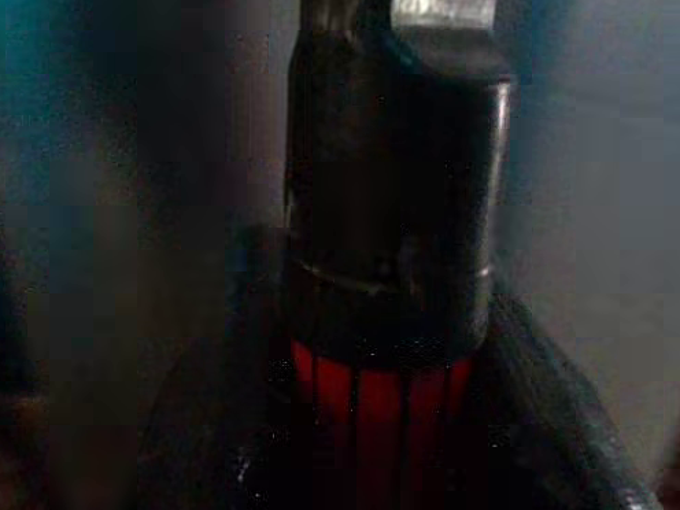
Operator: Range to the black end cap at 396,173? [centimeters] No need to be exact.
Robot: 5
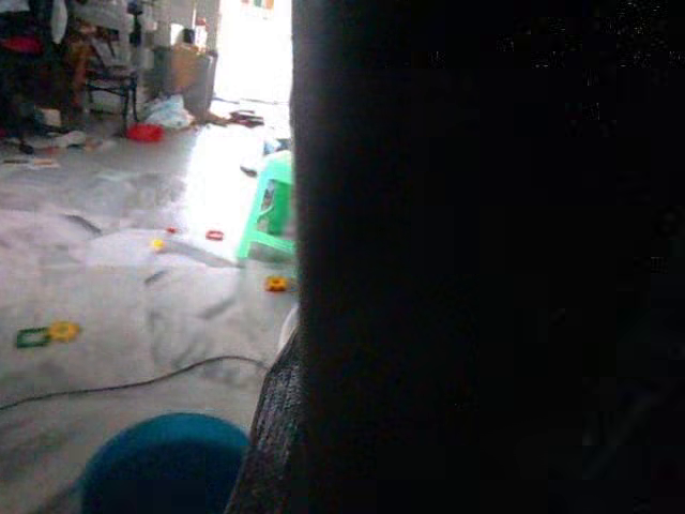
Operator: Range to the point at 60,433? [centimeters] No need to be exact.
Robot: 91
